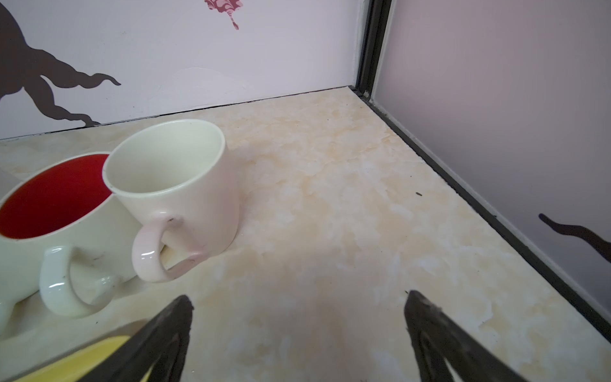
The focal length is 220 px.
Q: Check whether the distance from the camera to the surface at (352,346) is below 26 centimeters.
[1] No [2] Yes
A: [2] Yes
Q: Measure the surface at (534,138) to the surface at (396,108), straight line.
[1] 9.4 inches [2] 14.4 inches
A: [1] 9.4 inches
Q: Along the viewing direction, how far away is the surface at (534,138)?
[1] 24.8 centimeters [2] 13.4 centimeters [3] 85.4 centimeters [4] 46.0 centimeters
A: [1] 24.8 centimeters
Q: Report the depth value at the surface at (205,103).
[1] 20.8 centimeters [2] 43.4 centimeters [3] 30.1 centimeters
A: [2] 43.4 centimeters
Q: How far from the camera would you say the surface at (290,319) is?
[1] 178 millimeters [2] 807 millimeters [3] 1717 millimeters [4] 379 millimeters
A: [1] 178 millimeters
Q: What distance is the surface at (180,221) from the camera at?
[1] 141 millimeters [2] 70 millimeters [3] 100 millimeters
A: [1] 141 millimeters
